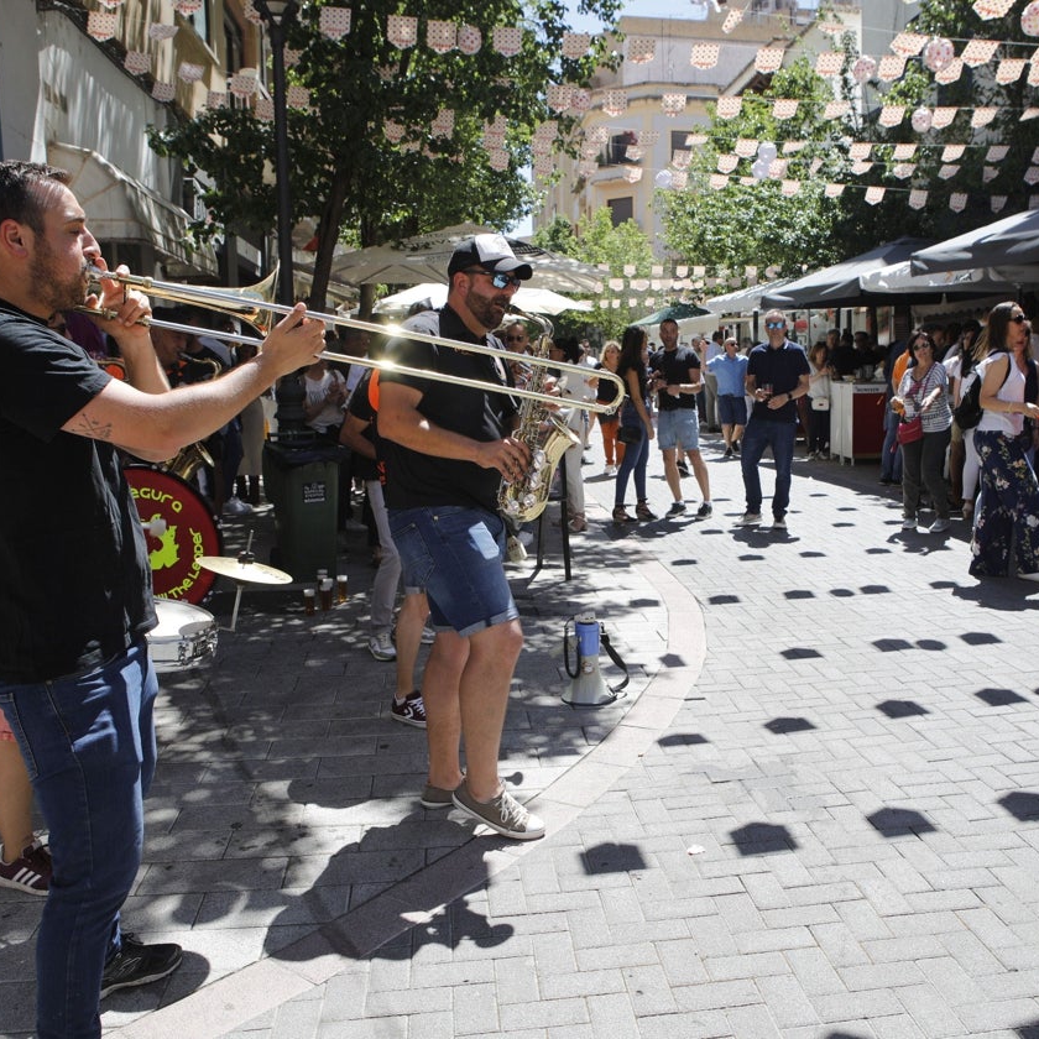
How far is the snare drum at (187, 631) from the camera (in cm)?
358.8
